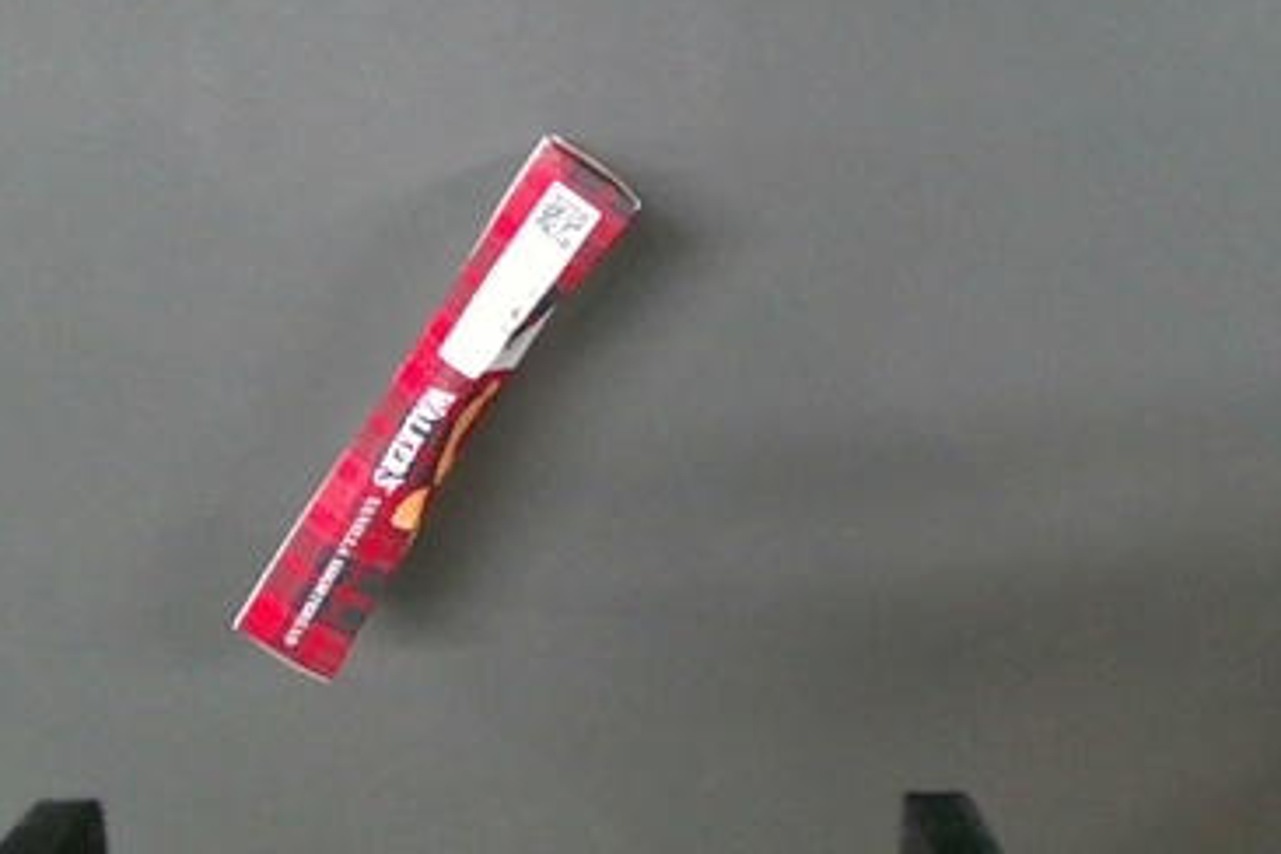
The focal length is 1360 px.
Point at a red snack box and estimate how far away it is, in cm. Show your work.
Position in the image: (439, 407)
Opposite edges: (277, 653), (598, 161)
Size in pixels = √((598 - 277)² + (653 - 161)²) = 587 px
True size ≈ 21.8 cm
Distance from the camera = focal length · true size / size in pixels = 1360 · 21.8 / 587 = 50.5 cm
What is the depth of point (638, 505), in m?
0.574
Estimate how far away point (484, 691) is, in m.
0.587
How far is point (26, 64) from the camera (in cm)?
54.4
